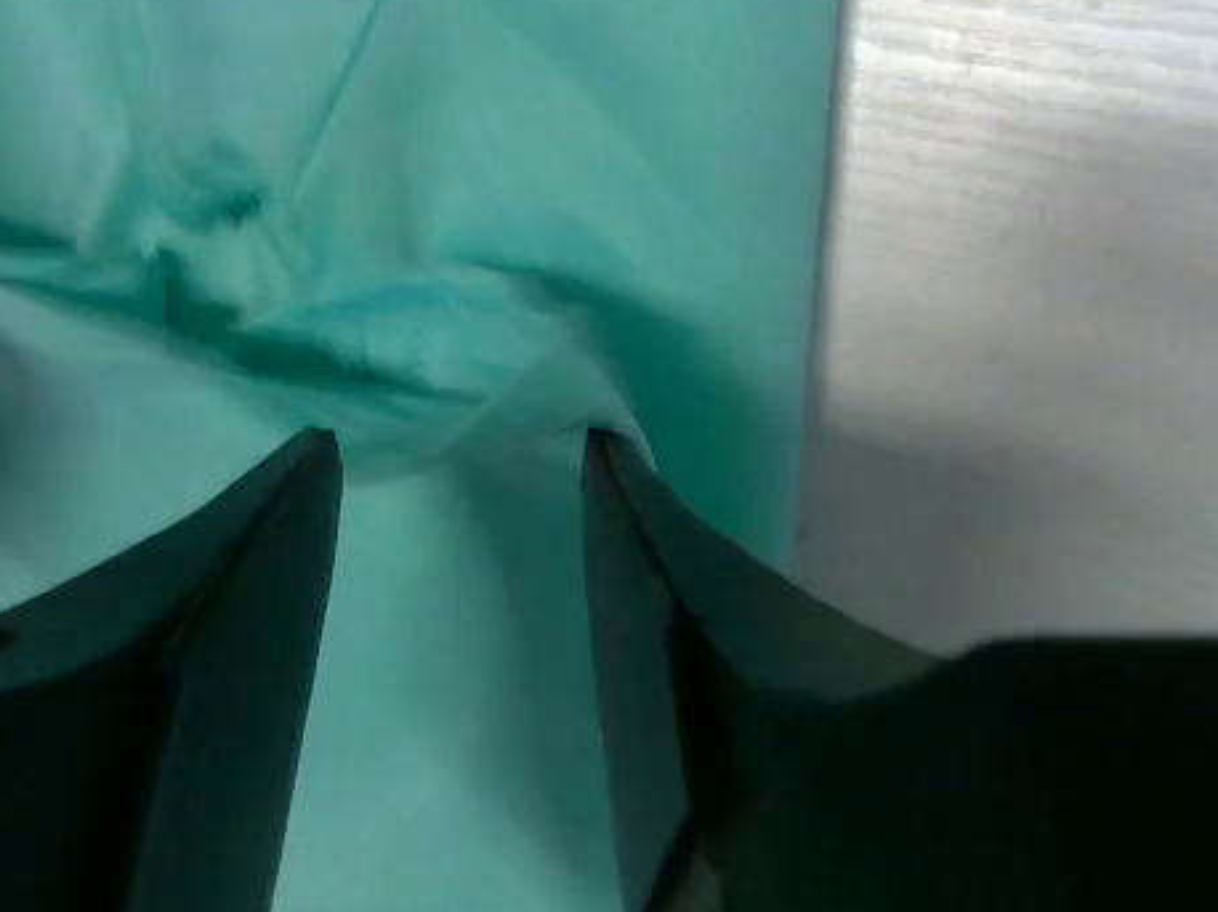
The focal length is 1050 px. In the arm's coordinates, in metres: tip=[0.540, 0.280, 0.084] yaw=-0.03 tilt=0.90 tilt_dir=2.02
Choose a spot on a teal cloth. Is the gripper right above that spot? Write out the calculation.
Teal cloth: at (400, 14)
Where the gripper would land: (573, 413)
Error right in the picture ≈ -0.041 m
Error up in the picture ≈ 0.072 m
Picture right, in the arm's axes = (cos(yaw), sin(yaw)) = (cos(-0.03), sin(-0.03)) = (1.000, -0.030)
Picture up, in the arm's axes = (-sin(yaw), cos(yaw)) = (0.030, 1.000)
Move = error right * picture right + error up * picture up = -0.041 * (1.000, -0.030) + 0.072 * (0.030, 1.000) = (-0.039, 0.073) m
New position = tip + move = (0.540, 0.280) + (-0.039, 0.073) = (0.501, 0.353) m
Distance to move = sqrt((-0.039)^2 + 0.073^2) = 0.083 m
Lined up (within 0.02 m)? 0.083 >= 0.02, so no
